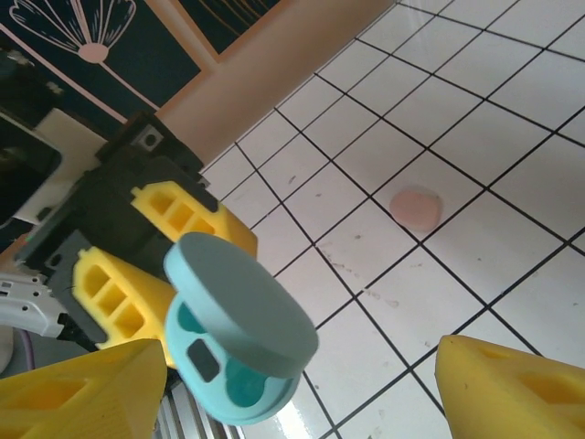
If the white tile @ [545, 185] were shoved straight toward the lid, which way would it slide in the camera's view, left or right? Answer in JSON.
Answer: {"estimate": "left"}
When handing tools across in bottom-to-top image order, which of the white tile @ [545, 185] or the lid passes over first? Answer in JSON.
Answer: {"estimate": "the lid"}
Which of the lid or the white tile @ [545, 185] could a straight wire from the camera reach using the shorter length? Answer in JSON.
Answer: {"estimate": "the lid"}
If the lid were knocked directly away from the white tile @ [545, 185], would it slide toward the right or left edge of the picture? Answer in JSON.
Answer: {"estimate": "left"}
